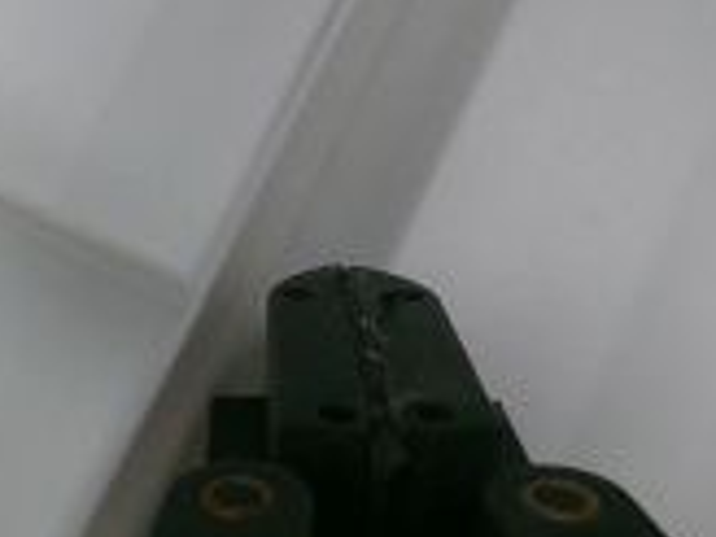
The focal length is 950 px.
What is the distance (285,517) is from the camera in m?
0.07

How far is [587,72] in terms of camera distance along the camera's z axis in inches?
6.36

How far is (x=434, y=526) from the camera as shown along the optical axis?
0.261ft

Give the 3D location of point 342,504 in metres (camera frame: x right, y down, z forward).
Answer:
(-0.001, 0.020, 0.080)

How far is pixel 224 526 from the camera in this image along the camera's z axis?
6.8 centimetres

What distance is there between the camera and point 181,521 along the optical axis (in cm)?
6.9

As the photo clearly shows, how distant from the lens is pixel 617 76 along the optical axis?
0.16 metres

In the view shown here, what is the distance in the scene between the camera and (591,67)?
0.530 feet

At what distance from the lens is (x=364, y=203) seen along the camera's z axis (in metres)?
0.15

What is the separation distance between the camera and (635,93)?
161mm
